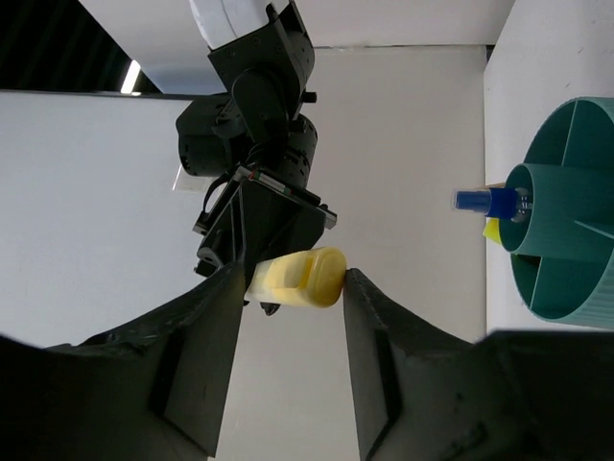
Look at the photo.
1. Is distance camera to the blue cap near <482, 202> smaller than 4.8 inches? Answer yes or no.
no
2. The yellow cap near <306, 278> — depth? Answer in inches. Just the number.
6
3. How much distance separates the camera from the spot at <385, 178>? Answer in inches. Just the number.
30
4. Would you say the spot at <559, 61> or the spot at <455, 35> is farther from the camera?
spot at <455, 35>
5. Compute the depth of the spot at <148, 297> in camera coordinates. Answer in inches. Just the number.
30
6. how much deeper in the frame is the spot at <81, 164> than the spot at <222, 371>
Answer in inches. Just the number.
30
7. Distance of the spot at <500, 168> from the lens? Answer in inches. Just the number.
25
